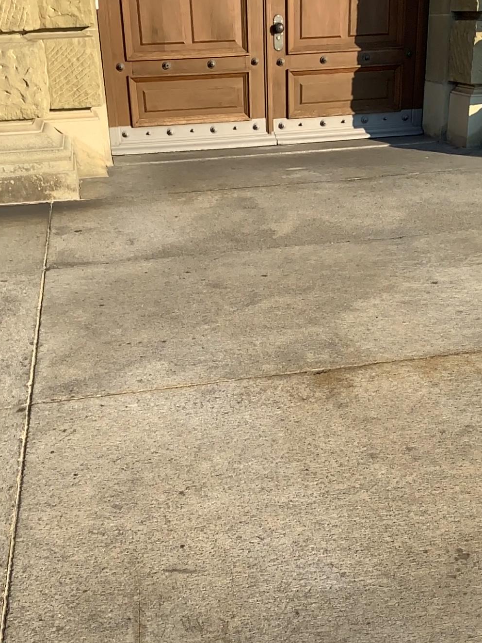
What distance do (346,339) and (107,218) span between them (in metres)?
2.06

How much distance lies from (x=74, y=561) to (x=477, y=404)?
129cm

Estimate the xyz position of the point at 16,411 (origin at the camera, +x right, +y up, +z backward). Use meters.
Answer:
(-0.70, -0.28, -2.40)

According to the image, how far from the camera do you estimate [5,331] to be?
2.99m

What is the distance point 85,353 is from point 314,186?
8.37 ft

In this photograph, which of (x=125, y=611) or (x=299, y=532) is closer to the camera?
(x=125, y=611)

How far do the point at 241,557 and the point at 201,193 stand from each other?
338 centimetres

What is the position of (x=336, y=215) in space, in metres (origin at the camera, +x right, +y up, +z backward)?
(0.53, 0.59, -4.30)

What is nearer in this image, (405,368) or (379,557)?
(379,557)

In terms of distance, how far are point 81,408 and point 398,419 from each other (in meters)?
0.97

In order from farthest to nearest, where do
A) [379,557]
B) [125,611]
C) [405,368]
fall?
[405,368]
[379,557]
[125,611]

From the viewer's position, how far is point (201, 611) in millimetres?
1573

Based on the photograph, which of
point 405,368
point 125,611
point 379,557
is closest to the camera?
point 125,611

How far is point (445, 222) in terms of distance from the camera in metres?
4.11

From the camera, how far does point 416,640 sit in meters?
1.47

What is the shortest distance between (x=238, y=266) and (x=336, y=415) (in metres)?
1.42

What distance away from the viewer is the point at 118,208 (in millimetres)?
4589

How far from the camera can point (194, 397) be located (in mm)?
2444

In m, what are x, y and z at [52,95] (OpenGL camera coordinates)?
(-1.19, 1.43, -4.93)

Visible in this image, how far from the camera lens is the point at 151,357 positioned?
107 inches

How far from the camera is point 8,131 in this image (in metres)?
4.78

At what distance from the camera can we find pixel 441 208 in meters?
4.37
